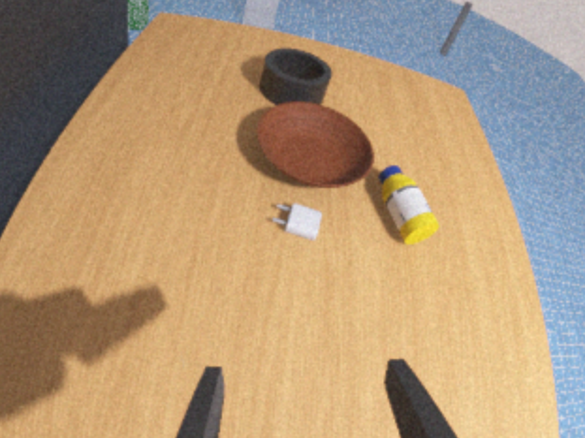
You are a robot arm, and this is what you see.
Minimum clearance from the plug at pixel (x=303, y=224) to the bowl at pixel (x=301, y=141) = 24 millimetres
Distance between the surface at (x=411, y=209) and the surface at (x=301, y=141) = 165 millimetres
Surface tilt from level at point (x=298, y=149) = 0°
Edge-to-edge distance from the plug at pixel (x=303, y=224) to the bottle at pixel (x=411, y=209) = 85 millimetres
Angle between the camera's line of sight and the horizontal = 52°
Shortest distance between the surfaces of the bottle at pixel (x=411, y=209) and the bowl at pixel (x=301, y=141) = 15 millimetres
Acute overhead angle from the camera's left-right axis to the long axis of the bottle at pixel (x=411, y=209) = 72°
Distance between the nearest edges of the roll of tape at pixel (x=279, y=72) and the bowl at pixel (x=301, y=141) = 22 millimetres
